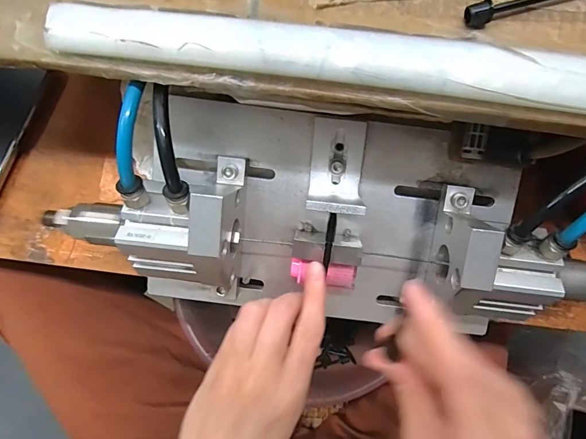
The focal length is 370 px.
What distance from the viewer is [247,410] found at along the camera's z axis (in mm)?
202

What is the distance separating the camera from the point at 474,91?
0.576ft

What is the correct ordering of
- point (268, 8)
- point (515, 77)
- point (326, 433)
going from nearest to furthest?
point (515, 77), point (268, 8), point (326, 433)

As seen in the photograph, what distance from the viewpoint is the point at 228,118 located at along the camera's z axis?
0.915 ft

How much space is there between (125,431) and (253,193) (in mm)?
302

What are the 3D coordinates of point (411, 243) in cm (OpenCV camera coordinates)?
(9.3, 1.9, 28.4)

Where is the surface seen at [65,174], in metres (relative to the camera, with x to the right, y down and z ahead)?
(-0.205, -0.041, 0.350)

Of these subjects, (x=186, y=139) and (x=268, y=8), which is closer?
(x=268, y=8)

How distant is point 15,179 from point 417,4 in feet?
1.19

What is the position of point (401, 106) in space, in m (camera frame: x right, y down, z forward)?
(0.057, -0.059, 0.190)

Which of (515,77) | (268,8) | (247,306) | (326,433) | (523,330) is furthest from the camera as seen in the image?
(523,330)

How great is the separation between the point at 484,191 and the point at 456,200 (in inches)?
1.21

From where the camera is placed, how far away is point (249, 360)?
0.22 m

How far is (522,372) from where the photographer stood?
0.60 metres

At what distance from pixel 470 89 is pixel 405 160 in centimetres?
9.9

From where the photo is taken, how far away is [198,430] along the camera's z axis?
21.7cm

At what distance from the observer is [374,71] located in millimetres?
179

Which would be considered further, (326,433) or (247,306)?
(326,433)

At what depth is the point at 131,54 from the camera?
195 millimetres

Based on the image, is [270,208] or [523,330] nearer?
[270,208]

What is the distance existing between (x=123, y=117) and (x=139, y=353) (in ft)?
1.00

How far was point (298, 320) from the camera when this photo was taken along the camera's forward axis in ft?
0.77

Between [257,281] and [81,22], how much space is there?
200 millimetres
